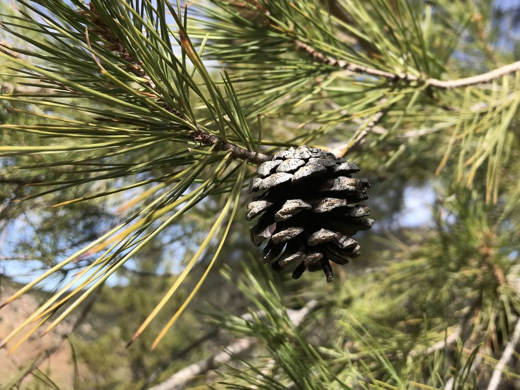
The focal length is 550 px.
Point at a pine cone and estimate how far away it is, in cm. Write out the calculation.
Position in the image: (307, 211)
Edge pixels: (303, 146), (311, 270)
Size in the image = sqrt((311 - 303)**2 + (270 - 146)**2) = 124 px
Physical size ~ 6.0 cm
Depth = focal length * physical size / size in the image = 550 * 6.0 / 124 = 26.6 cm
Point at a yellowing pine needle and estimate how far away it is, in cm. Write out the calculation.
Position in the image: (210, 263)
Edge pixels: (152, 348), (245, 162)
Size in the image = sqrt((245 - 152)**2 + (348 - 162)**2) = 208 px
Physical size ~ 8.5 cm
Depth = focal length * physical size / size in the image = 550 * 8.5 / 208 = 22.5 cm
